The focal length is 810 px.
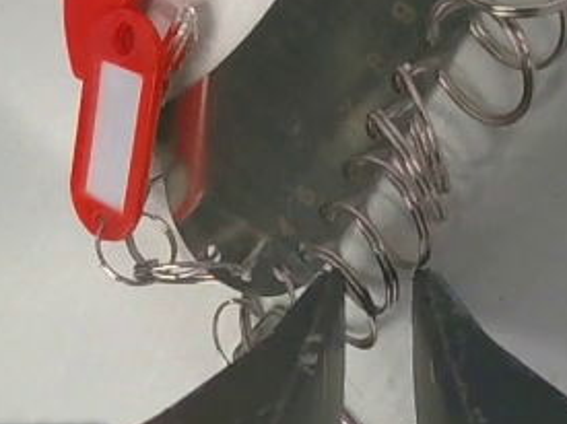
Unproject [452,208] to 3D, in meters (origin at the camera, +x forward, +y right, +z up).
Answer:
(0.143, 0.031, 0.001)

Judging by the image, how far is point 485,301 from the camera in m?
0.14

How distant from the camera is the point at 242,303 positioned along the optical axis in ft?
0.59

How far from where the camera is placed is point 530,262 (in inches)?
5.38

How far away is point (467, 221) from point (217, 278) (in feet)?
0.21

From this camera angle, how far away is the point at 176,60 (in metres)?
0.17

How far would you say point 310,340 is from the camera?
4.24 inches

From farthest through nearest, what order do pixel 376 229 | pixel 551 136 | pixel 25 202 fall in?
pixel 25 202 → pixel 376 229 → pixel 551 136

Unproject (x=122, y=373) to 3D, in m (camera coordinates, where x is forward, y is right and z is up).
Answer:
(0.210, -0.040, -0.041)

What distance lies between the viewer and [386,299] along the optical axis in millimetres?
155

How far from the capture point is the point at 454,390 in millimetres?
89

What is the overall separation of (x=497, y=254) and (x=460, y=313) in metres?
0.03

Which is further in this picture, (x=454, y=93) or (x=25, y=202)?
(x=25, y=202)

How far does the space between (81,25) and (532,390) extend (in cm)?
12.7

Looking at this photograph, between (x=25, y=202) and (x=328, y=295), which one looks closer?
(x=328, y=295)

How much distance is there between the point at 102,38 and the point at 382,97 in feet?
0.20

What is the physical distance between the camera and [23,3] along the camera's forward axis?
195mm

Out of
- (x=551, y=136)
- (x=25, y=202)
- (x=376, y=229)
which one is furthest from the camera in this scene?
(x=25, y=202)

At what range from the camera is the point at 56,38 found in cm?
19.2

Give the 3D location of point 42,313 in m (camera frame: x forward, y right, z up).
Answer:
(0.224, -0.063, -0.027)

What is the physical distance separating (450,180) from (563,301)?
29 mm

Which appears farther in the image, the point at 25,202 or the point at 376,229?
the point at 25,202

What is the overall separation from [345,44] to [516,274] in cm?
5.2
